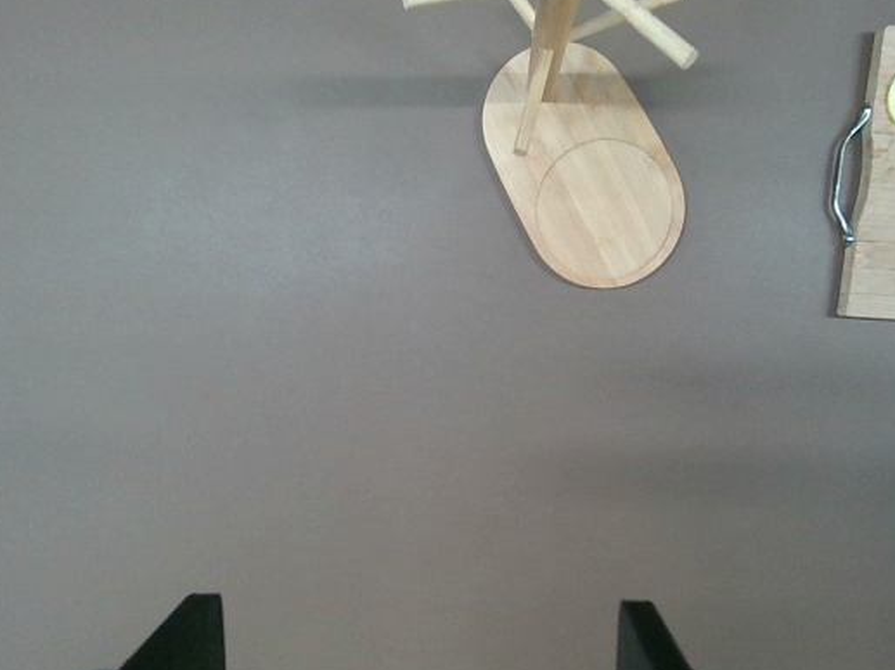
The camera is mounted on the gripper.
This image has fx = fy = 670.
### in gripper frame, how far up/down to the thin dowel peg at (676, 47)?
The gripper's vertical error to the thin dowel peg at (676, 47), expressed in its own frame, is 20.5 centimeters up.

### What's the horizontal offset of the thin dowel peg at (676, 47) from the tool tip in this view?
Roughly 10.9 centimeters right for the thin dowel peg at (676, 47).

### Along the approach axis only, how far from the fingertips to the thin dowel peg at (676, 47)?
The thin dowel peg at (676, 47): 16.6 centimeters.

